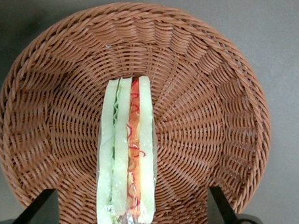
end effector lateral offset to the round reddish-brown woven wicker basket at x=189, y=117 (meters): right: 0.04
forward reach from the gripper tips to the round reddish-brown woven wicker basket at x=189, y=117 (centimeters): 15
